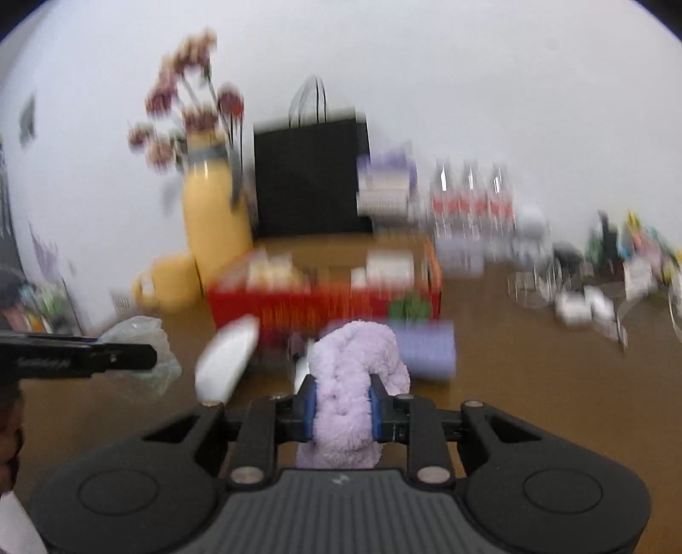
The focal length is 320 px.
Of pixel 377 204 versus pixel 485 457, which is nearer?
pixel 485 457

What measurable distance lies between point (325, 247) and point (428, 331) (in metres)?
0.312

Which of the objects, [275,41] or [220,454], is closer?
[220,454]

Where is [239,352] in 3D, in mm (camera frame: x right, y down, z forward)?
(-112, 49, 327)

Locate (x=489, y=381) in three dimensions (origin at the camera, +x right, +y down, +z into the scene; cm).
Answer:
(15.6, 7.9, 30.7)

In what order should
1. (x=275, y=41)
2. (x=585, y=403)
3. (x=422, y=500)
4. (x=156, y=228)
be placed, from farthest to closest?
(x=156, y=228), (x=275, y=41), (x=585, y=403), (x=422, y=500)

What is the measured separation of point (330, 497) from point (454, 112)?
73.3 centimetres

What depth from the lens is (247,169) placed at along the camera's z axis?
669 millimetres

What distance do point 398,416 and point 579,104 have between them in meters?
0.803

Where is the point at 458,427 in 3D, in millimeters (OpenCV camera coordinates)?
(34, 36, 86)

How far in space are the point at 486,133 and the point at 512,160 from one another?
8.3cm

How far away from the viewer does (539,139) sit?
53.3cm

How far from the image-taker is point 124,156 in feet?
2.778

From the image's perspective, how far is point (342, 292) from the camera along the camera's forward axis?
0.386 metres

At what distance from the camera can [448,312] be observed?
450 mm

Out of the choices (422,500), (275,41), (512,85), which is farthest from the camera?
(275,41)

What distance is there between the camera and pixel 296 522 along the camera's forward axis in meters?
0.043

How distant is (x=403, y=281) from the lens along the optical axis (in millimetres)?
523

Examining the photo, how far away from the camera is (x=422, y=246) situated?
0.563 m

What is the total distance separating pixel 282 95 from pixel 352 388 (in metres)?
0.777

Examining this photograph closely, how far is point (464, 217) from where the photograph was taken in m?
0.624

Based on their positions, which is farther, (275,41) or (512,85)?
(275,41)

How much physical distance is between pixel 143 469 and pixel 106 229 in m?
1.393
